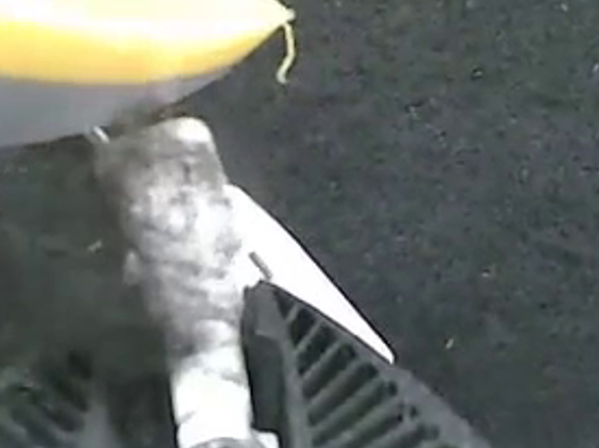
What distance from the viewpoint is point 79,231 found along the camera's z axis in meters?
0.20

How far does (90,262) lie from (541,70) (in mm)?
114

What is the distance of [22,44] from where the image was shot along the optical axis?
85 mm

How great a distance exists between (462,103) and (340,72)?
2.9cm

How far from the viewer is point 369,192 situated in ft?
0.71

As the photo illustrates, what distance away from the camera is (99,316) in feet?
0.64

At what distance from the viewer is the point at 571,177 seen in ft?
0.74

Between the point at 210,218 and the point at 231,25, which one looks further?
the point at 210,218

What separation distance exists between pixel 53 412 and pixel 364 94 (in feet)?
0.45

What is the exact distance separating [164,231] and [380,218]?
81 mm

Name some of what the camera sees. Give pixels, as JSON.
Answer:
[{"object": "small white plug", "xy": [181, 262]}]

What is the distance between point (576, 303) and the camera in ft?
0.71

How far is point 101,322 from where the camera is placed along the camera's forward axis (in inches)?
7.70

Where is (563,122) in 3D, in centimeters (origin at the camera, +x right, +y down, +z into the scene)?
(6.1, -2.4, 23.1)

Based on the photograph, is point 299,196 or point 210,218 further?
point 299,196

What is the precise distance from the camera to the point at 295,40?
0.22 meters

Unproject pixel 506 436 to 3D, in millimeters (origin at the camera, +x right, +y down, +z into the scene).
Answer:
(42, 43, 204)
